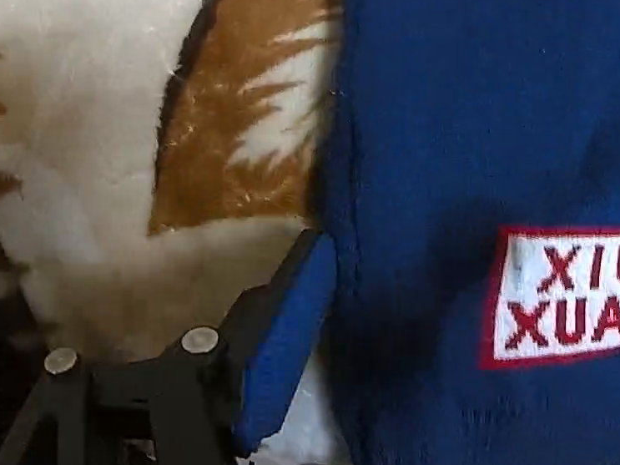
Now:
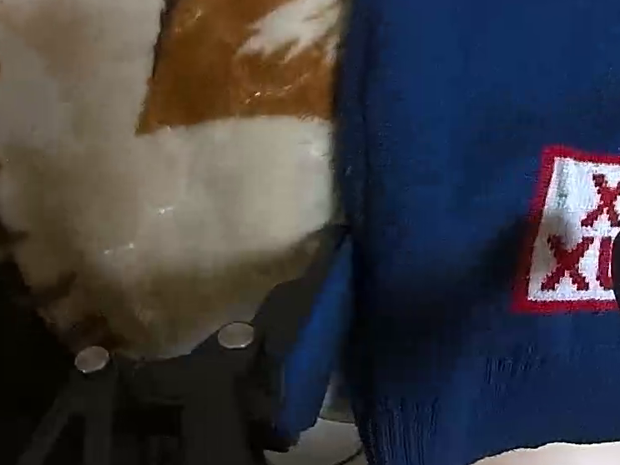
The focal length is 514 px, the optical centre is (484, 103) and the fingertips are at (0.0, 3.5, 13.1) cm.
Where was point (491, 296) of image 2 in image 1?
[462, 357]
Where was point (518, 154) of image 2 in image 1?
[476, 234]
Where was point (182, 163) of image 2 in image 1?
[188, 259]
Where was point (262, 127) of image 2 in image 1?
[253, 226]
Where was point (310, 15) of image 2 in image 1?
[288, 127]
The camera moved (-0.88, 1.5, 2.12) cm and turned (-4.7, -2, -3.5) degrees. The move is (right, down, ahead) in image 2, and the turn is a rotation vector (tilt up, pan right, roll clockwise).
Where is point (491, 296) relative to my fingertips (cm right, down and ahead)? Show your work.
In image 1: (462, 357)
Lens distortion: too large to triangulate
Depth ≈ 12.6 cm
Right of the camera ≈ 0.2 cm
Down from the camera ≈ 5.0 cm
Offset = (right, down, depth) - fingertips = (0.2, 5.0, 12.6) - (0.0, 3.5, 13.1) = (0.2, 1.5, -0.5) cm
Would the fingertips close on that exact spot? maybe
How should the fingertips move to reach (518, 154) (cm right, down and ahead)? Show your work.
In image 1: (476, 234)
Lens distortion: too large to triangulate
Depth ≈ 13.6 cm
Right of the camera = (x - centre x) * depth / focal length = (518 - 484) * 13.6 / 514 = 0.9 cm
Down from the camera = (y - centre y) * depth / focal length = (154 - 103) * 13.6 / 514 = 1.3 cm
Offset = (right, down, depth) - fingertips = (0.9, 1.3, 13.6) - (0.0, 3.5, 13.1) = (0.9, -2.2, 0.5) cm
Would the fingertips close on that exact spot? no
